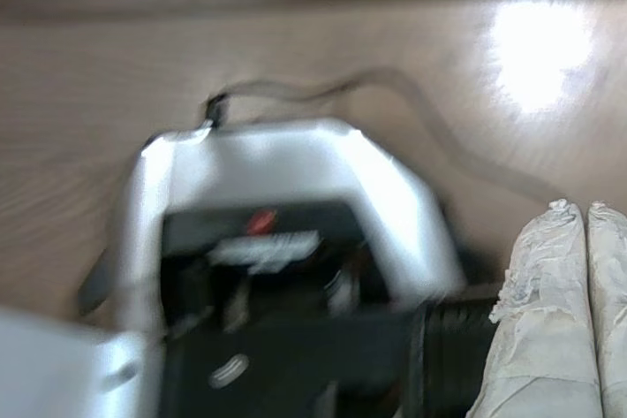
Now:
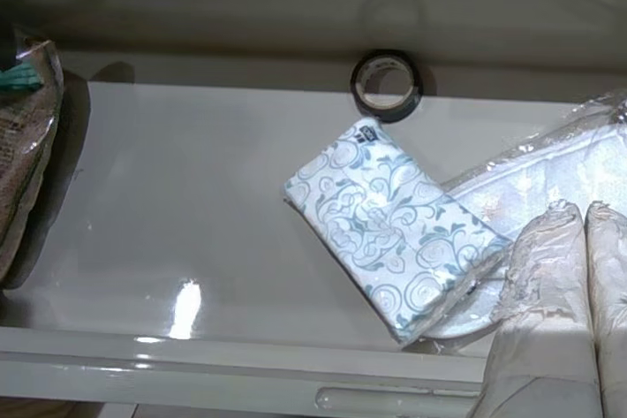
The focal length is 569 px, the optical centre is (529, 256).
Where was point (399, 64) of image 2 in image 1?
out of view
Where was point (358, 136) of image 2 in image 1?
out of view
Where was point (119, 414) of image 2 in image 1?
[158, 199]
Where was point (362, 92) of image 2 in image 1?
out of view
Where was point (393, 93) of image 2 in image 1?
out of view
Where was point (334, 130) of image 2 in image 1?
out of view
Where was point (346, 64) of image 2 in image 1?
out of view
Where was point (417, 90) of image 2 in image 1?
out of view
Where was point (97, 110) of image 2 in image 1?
out of view
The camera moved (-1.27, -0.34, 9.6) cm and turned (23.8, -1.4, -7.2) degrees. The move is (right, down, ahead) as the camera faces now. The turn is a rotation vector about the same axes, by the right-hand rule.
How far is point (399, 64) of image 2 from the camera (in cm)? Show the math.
Match in image 1: out of view, so can't triangulate
Depth ≈ 52.0 cm
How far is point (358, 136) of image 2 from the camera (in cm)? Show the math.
Match in image 1: out of view, so can't triangulate
Depth ≈ 48.9 cm
